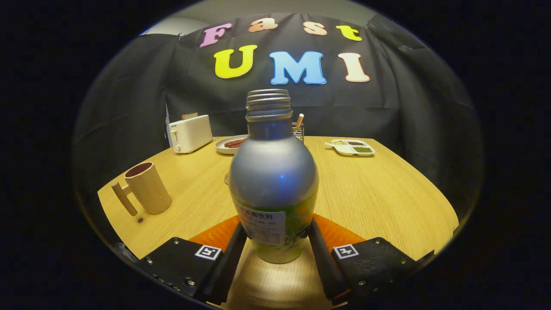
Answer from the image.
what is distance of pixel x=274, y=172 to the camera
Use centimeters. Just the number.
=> 7.7
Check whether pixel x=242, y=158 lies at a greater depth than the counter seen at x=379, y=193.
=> No.
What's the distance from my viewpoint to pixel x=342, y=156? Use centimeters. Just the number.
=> 41.2
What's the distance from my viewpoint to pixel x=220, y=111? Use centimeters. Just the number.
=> 80.3
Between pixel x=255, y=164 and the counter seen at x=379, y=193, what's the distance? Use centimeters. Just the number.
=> 25.7
